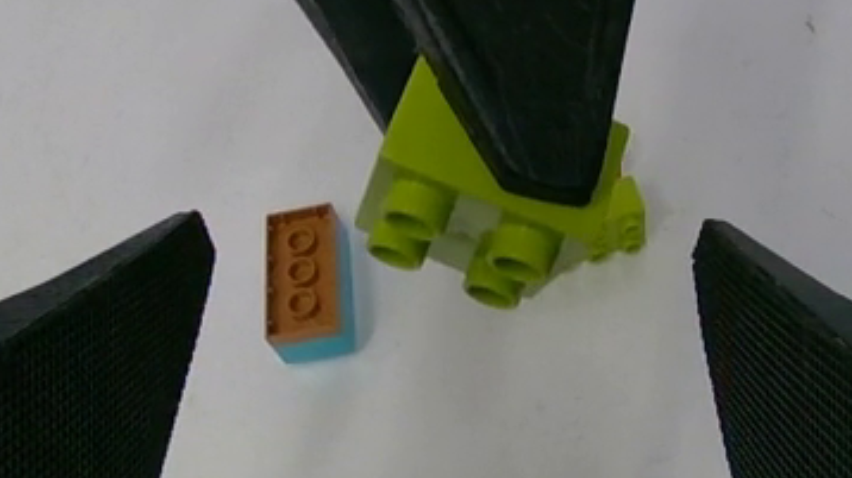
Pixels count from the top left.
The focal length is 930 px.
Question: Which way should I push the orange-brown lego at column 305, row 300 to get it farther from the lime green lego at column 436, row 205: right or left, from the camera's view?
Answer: Left

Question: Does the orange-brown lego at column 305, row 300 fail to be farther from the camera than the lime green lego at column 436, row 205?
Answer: No

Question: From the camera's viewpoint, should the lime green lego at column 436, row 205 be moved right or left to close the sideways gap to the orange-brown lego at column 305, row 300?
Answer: Left

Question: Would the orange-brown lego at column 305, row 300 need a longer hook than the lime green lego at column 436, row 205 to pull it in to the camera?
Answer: Yes

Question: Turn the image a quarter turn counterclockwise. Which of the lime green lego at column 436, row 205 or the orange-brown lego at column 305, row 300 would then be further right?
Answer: The orange-brown lego

